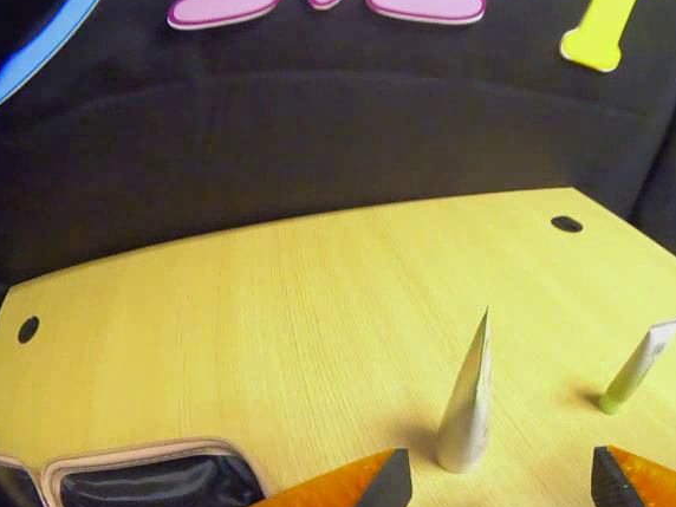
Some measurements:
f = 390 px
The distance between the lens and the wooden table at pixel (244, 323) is 38.1 cm.
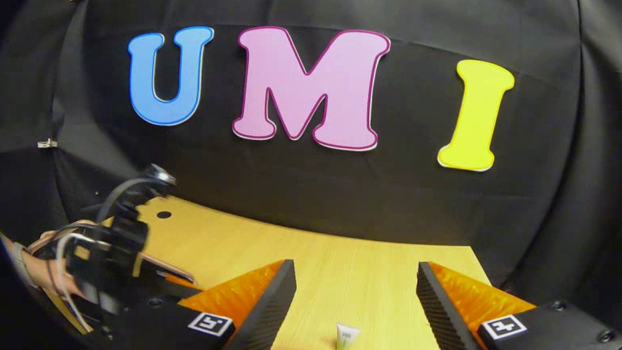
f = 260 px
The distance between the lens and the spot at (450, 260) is 61.4 cm.
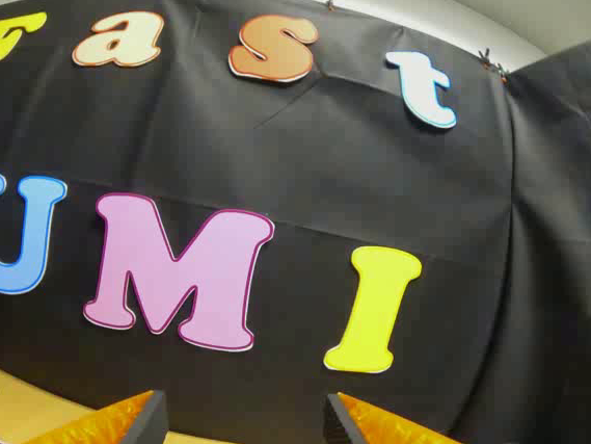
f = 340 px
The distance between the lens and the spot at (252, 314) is 63.5 cm.
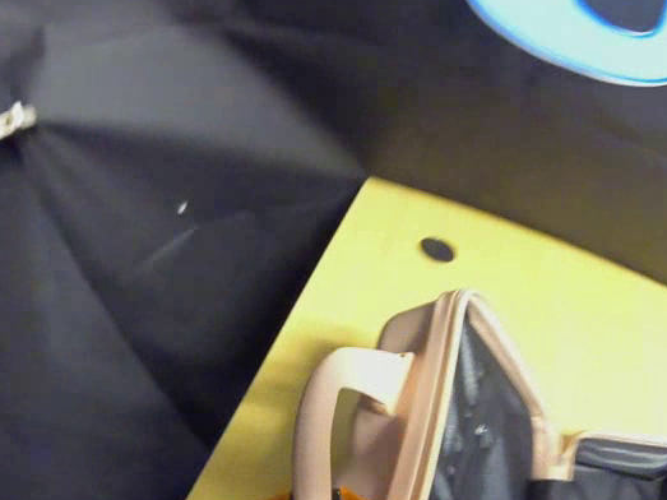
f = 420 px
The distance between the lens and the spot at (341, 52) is 43.6 cm.
